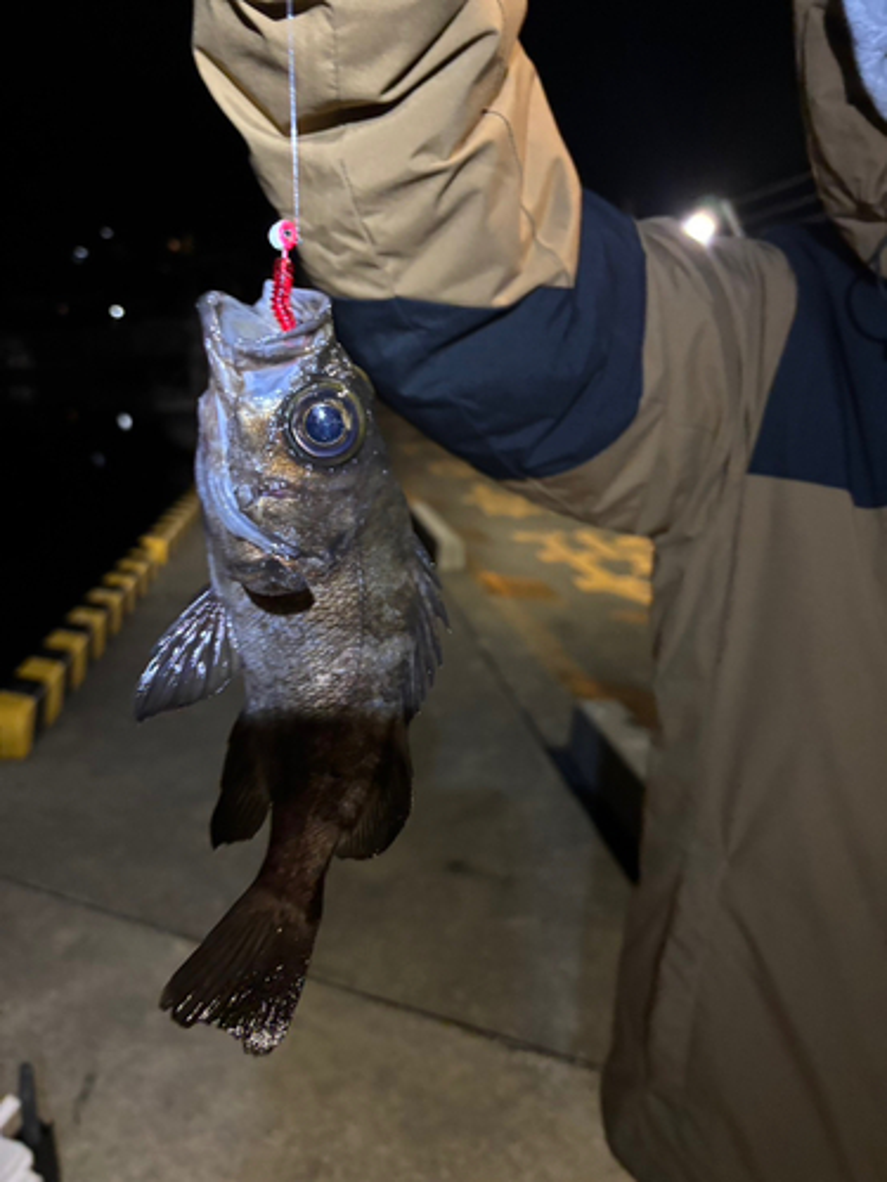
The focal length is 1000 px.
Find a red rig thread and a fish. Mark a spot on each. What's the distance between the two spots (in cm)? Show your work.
Red rig thread: at (285, 275), depth ~ 26.1 cm
Fish: at (292, 646), depth ~ 28.0 cm
Gap in the image plane ~ 9.8 cm
Depth gap = 28.0 - 26.1 = 1.9 cm
Total distance = sqrt(gap in the image plane**2 + depth gap**2) = sqrt(9.8**2 + 1.9**2) = 10.0 cm
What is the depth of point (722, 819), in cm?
37.5
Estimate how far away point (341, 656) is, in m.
0.29
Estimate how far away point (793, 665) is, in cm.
36.3
